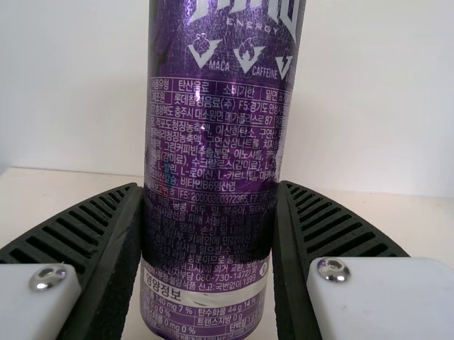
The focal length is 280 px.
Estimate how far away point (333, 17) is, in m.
0.19
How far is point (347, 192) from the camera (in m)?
0.27
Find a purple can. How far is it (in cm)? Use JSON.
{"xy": [213, 141], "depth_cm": 8.8}
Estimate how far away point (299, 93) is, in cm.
21.3
